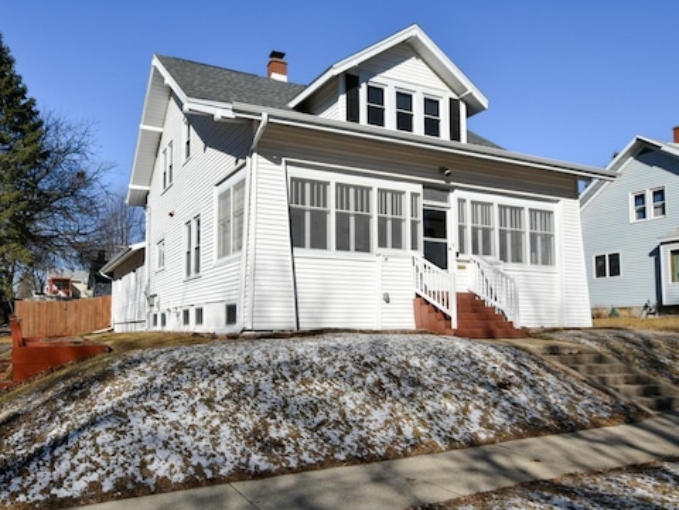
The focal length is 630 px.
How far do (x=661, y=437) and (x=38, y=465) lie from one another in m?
6.32

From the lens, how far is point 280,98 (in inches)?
603

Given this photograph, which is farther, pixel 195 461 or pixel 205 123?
pixel 205 123

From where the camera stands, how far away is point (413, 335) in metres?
10.5

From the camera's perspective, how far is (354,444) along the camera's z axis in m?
5.99

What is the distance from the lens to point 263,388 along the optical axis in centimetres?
669

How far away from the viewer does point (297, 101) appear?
14.0m

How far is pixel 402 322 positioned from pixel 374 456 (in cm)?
705

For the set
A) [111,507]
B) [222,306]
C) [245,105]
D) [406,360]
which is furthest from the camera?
[222,306]

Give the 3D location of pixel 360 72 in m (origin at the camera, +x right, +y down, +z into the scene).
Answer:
(0.45, -4.04, 13.85)

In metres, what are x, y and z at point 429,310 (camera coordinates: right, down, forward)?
(1.78, 1.11, 12.53)

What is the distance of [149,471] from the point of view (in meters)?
5.01

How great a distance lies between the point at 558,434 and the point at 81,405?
503cm

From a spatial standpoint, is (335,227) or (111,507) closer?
(111,507)

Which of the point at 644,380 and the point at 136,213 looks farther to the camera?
the point at 136,213

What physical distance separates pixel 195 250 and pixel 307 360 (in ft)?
27.2

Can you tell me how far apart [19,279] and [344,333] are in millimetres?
23596

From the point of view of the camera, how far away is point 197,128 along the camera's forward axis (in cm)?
1535

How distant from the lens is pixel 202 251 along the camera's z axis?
1443cm

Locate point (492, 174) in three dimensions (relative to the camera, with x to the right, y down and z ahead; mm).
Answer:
(3540, -1851, 14545)

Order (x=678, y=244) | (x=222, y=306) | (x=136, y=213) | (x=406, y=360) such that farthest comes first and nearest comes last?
(x=136, y=213)
(x=678, y=244)
(x=222, y=306)
(x=406, y=360)

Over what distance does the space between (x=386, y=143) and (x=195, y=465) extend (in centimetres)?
867

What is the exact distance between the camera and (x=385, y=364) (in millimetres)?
7796
